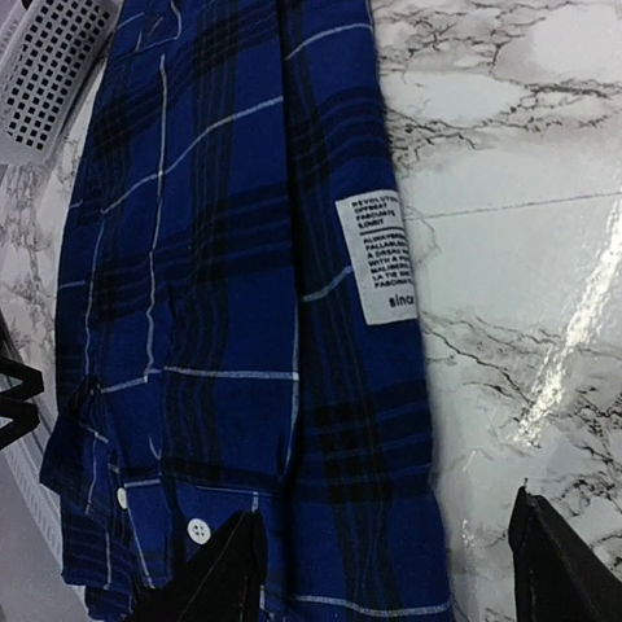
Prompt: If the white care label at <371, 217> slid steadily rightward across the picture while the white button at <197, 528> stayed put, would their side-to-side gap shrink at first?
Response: No

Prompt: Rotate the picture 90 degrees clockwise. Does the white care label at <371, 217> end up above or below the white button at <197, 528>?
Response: Below

